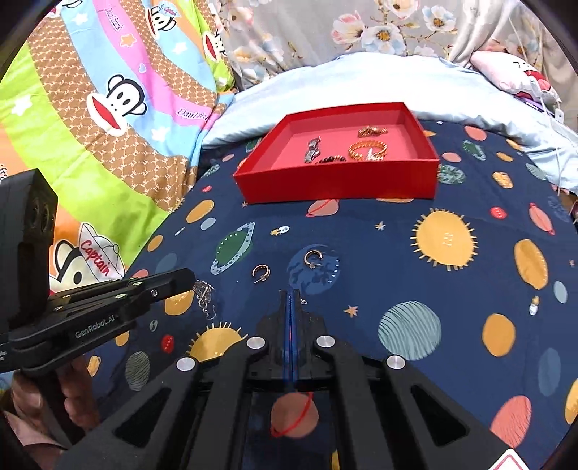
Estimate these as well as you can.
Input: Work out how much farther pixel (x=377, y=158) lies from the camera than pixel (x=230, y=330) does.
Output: 0.092 m
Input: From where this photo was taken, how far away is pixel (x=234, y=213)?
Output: 0.299 m
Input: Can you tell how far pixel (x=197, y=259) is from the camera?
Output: 0.261 m
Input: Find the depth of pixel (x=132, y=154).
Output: 0.411 m
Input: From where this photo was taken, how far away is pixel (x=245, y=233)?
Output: 0.260 m
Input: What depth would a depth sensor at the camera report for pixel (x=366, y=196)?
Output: 0.237 m
